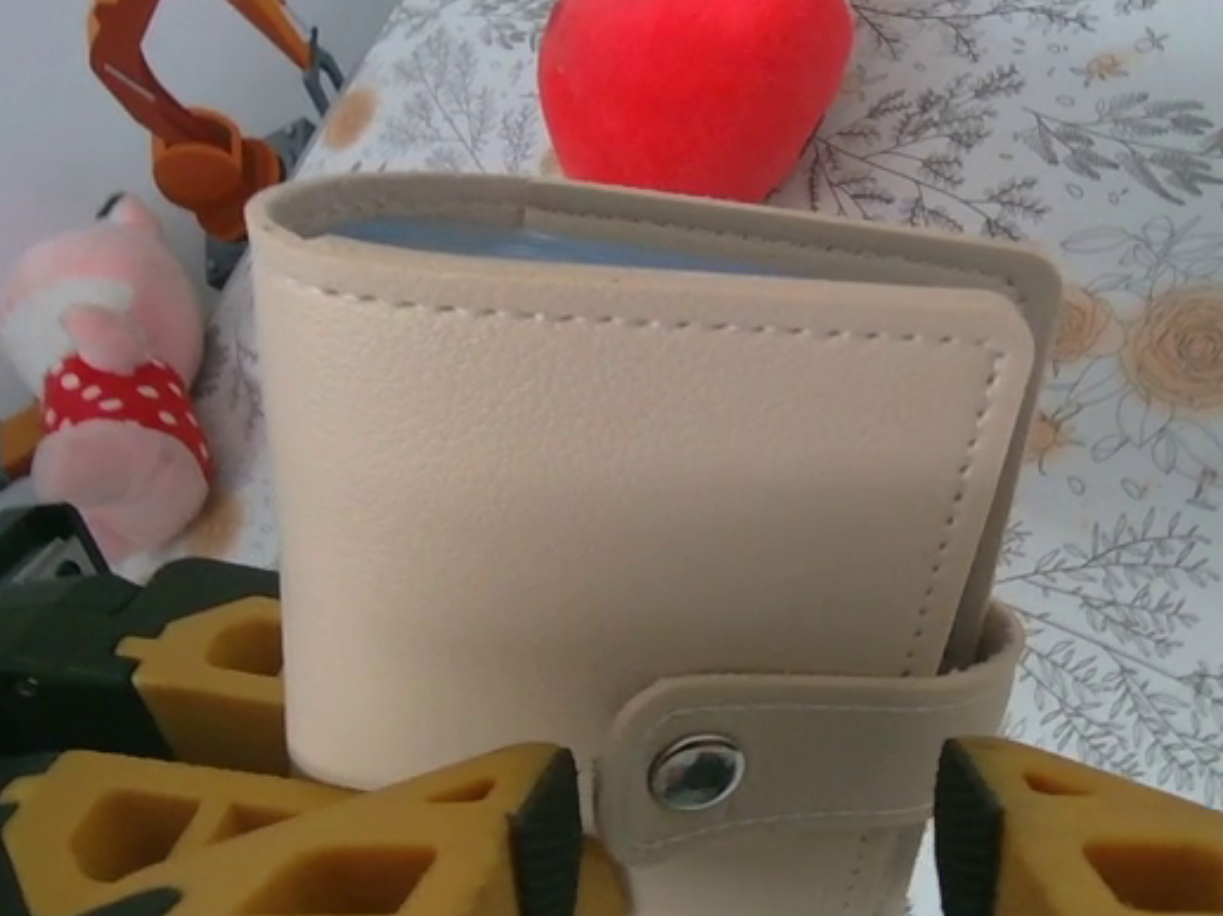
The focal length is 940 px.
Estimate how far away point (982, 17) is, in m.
0.350
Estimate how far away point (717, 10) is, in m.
0.282
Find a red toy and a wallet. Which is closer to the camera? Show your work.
Red toy: pixel (691, 36), depth ≈ 28.3 cm
Wallet: pixel (635, 524), depth ≈ 8.1 cm
Comparison: 8.1 < 28.3
Answer: wallet
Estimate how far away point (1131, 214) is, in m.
0.299
